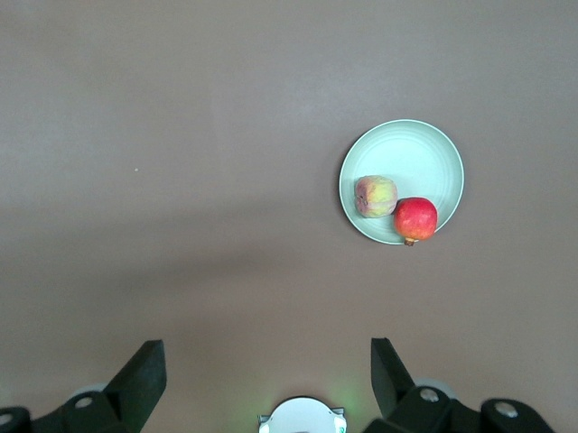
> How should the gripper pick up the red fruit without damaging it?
Close the jaws gently around its round middle and lift it without squeezing hard.
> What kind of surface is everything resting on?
It's a plain, smooth, brownish-grey surface with a slight sheen.
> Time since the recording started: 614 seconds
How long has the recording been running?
614 seconds
> I'd like the distance from the camera to the green plate at <415, 159>. I need it in centimetres. Just the number.
63.3
> Relative to the camera, is the spot at <120, 317> nearer than the spot at <43, 31>? Write 1 for yes and 0 for no.
0
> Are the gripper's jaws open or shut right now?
The jaws are open, with a wide gap between them.
> Let me know the depth of the spot at <502, 155>. I need it in centimetres. Just the number.
63.5
